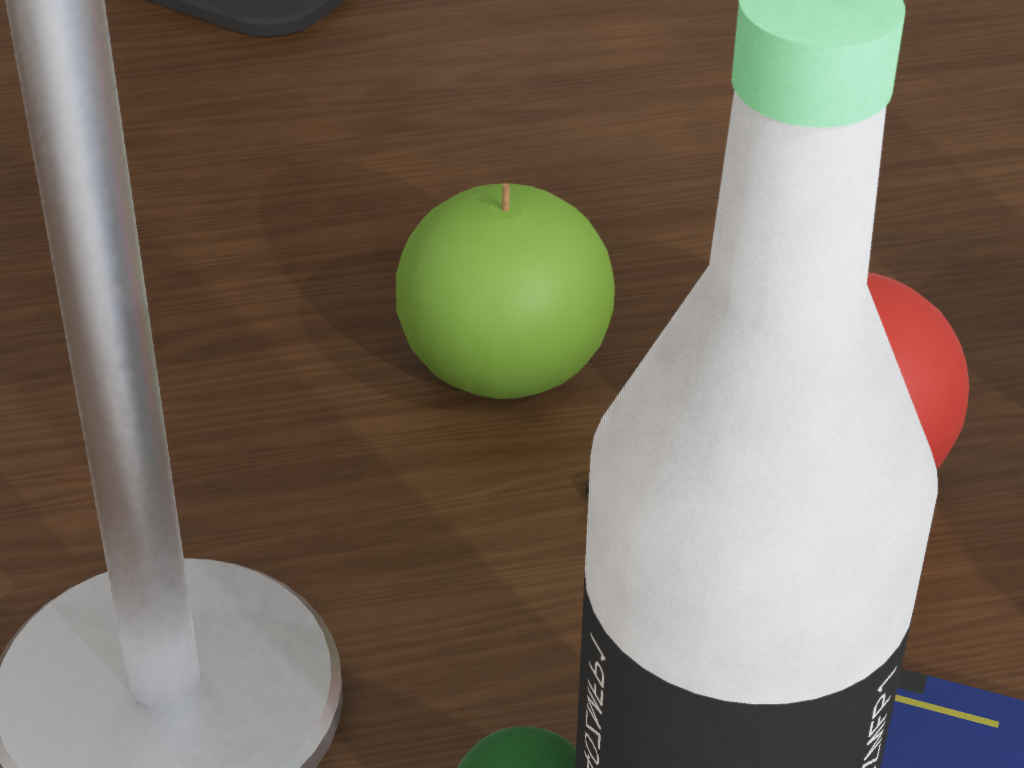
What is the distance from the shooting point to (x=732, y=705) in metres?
0.432

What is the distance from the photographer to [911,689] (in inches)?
22.78

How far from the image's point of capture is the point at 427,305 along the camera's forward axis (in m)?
0.693

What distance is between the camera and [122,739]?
593 mm

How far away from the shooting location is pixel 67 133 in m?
0.467

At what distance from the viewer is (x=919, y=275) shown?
2.596 ft

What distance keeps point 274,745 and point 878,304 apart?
24.3 cm

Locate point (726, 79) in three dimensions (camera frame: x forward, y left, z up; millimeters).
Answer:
(900, -97, 138)

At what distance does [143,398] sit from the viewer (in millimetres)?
526

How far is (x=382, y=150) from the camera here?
85.4 cm

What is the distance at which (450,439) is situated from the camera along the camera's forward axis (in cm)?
71.6

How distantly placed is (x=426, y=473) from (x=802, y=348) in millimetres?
325

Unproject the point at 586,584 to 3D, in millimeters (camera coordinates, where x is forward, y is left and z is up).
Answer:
(456, -17, -46)

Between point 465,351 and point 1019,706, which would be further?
point 465,351

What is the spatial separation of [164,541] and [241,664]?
7.1 centimetres

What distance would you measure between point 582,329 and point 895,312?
0.362 ft

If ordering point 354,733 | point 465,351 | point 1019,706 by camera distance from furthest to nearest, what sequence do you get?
point 465,351
point 354,733
point 1019,706

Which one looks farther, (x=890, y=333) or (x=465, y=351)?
(x=465, y=351)

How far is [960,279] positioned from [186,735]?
1.211 feet

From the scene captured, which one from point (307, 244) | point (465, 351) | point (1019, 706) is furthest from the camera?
point (307, 244)

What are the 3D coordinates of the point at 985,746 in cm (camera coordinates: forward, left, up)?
(56.3, -13.5, -10.3)

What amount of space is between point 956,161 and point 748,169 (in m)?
0.504
